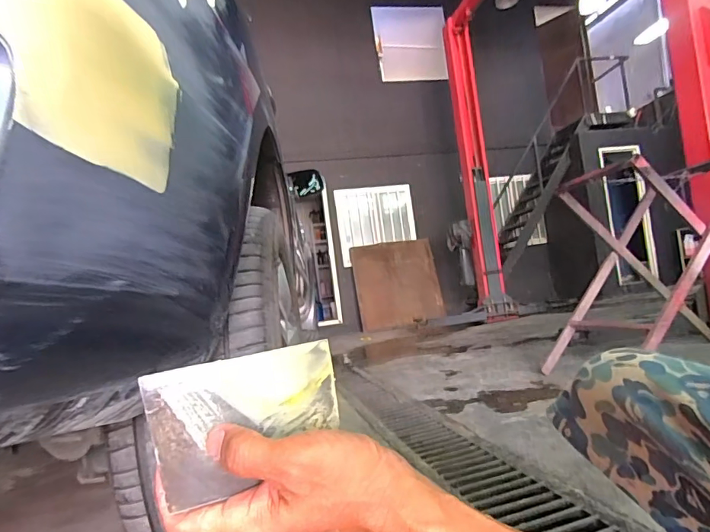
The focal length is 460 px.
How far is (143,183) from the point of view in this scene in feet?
1.287

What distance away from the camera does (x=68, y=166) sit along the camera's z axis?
0.315 m

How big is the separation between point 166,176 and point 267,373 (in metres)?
0.223

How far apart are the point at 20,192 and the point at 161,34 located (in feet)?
0.773

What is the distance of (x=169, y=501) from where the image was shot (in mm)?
256

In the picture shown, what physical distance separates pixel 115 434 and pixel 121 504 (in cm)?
9.8

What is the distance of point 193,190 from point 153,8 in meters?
0.168

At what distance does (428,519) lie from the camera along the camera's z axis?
9.48 inches

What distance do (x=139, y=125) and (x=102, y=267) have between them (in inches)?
4.86

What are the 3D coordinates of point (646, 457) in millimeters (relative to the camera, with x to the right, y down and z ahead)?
(291, 192, 438)

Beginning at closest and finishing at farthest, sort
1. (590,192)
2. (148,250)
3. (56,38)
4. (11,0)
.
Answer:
(11,0) < (56,38) < (148,250) < (590,192)

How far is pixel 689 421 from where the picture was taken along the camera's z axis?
16.62 inches

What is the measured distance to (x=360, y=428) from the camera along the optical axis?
1827 millimetres

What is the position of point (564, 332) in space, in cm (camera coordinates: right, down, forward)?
(112.6, 36.1, 238.8)

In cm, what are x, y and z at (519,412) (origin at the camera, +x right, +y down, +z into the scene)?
(66.3, 58.8, 178.6)

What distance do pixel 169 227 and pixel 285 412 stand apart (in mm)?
233

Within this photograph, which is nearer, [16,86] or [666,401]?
[16,86]

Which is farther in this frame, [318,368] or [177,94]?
[177,94]

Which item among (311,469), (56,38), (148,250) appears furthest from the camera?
(148,250)

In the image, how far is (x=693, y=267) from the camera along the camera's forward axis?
1.919 m

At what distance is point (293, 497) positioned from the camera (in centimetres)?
23.5

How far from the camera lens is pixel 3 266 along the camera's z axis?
0.280 metres

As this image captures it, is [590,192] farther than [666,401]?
Yes
